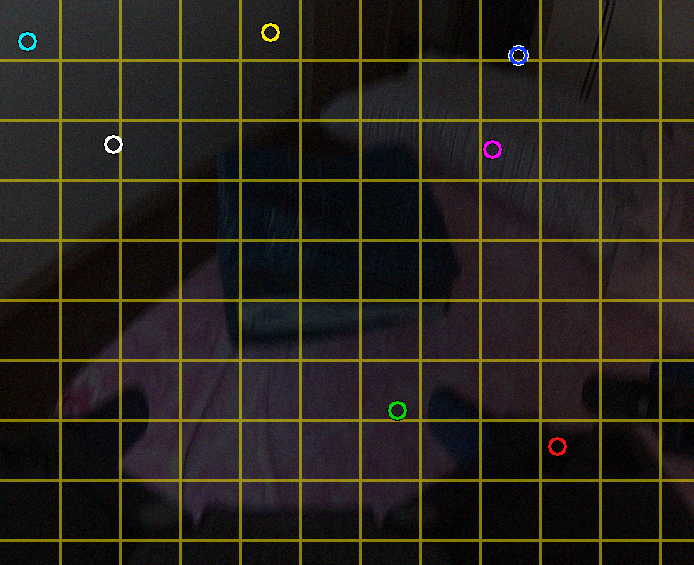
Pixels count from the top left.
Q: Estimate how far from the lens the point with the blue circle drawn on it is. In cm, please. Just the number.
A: 359.6
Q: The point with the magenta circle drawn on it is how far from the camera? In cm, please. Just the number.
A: 77.3
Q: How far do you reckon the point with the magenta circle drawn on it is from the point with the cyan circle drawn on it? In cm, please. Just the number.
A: 124.4
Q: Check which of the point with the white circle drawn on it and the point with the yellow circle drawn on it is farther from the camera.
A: point with the yellow circle drawn on it
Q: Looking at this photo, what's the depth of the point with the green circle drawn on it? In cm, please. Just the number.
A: 55.5
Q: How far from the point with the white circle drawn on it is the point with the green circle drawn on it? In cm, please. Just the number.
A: 130.5
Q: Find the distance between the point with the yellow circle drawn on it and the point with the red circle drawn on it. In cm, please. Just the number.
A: 197.6
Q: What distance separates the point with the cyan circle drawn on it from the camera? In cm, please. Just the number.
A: 82.6
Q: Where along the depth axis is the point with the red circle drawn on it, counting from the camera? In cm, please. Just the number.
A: 8.4
